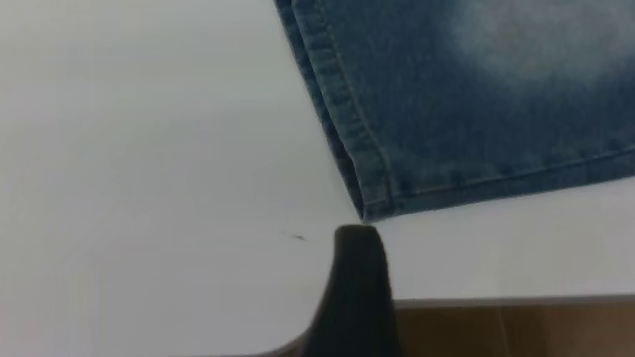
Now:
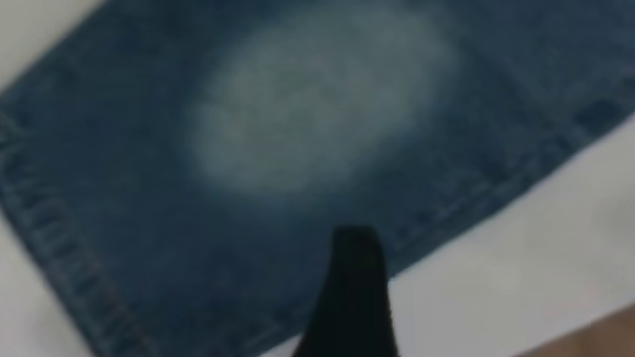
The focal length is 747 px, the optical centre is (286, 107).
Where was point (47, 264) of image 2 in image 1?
[315, 79]
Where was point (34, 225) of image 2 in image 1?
[311, 47]
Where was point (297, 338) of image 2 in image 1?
[517, 198]
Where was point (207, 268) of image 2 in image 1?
[443, 117]
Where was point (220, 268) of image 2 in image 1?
[455, 121]
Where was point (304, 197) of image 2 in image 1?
[542, 87]
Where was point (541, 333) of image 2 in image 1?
out of view
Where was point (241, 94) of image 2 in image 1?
out of view
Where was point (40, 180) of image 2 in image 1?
[325, 17]
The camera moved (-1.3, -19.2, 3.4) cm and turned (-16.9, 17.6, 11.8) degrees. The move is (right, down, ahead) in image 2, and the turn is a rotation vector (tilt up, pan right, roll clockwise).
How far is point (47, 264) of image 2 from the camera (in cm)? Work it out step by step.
In image 1: (315, 79)
Lens distortion: small
Corrected for the turn = (315, 79) rotated by (16.9, -17.6, -11.8) degrees = (44, -137)
Shift in y = -137 − 264 = -401 px
Pixels from centre = -137 − 107 = -244 px
Depth = (focal length × move down − pixels from centre × move ahead) ÷ shift = (747 × (-19.2) − (-244) × 3.4) ÷ (-401) = (-14342.4 − (-829.6)) ÷ (-401) = -13512.8 ÷ (-401) = 33.7 cm
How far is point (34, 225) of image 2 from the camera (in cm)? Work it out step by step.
In image 1: (311, 47)
Lens distortion: small
Corrected for the turn = (311, 47) rotated by (16.9, -17.6, -11.8) degrees = (30, -174)
Shift in y = -174 − 225 = -399 px
Pixels from centre = -174 − 107 = -281 px
Depth = (focal length × move down − pixels from centre × move ahead) ÷ shift = (747 × (-19.2) − (-281) × 3.4) ÷ (-399) = (-14342.4 − (-955.4)) ÷ (-399) = -13387 ÷ (-399) = 33.6 cm
